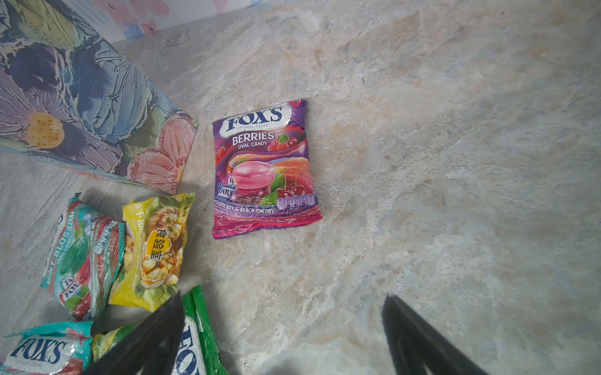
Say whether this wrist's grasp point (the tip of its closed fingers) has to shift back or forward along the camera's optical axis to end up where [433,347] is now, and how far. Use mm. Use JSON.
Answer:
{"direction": "back", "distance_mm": 29}

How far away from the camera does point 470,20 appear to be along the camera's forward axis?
0.822 feet

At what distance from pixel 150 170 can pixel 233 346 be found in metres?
0.215

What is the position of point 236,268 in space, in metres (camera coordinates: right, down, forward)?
(-0.057, 0.089, 0.250)

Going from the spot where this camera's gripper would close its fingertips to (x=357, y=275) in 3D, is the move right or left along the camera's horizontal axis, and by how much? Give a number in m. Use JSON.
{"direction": "right", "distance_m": 0.075}

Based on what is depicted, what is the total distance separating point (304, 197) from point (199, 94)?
24.9 centimetres

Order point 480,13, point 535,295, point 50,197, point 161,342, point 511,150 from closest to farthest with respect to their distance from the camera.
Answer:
point 161,342 < point 535,295 < point 511,150 < point 480,13 < point 50,197

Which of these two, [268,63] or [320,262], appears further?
[268,63]

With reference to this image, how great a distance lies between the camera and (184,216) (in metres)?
0.254

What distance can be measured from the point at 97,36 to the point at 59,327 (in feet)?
1.057

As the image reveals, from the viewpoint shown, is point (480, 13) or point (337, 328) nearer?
point (337, 328)

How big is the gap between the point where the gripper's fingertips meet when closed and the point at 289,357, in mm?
160

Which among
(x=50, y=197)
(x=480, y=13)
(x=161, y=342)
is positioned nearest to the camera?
(x=161, y=342)

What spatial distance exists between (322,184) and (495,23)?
10.32 inches

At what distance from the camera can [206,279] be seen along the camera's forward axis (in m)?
0.257

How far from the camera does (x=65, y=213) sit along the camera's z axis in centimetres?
30.2

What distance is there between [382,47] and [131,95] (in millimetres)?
306

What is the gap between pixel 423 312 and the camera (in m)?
0.191

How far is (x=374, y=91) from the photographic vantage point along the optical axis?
0.854ft

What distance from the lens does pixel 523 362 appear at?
16.7 cm

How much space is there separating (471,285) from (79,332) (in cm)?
42.6

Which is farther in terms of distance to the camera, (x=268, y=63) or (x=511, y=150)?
(x=268, y=63)

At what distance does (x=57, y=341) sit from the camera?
253mm

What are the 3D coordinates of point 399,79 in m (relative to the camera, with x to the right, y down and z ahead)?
(0.140, -0.124, 0.256)

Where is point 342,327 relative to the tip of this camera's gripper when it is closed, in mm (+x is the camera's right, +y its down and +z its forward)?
(58, 78, 111)

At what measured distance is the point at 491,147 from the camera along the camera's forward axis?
0.211 metres

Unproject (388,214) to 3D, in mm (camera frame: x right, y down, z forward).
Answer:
(109, 27, 220)
